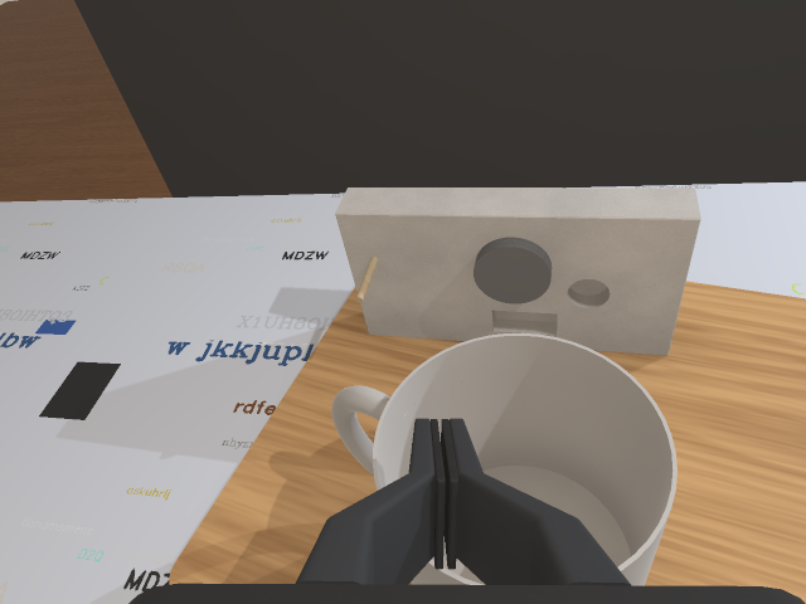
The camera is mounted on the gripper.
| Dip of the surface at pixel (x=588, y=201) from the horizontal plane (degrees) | 0 |
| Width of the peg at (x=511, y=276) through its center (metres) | 0.037 |
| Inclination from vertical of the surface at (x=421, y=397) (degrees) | 0 |
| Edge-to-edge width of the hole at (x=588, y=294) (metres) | 0.020 |
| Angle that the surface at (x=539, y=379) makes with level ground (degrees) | 90 |
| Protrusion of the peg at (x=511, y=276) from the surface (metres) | 0.007 |
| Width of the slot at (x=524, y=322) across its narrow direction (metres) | 0.017 |
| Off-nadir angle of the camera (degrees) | 46 |
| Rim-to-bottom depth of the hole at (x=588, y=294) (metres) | 0.009 |
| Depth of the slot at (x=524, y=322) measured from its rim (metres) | 0.010 |
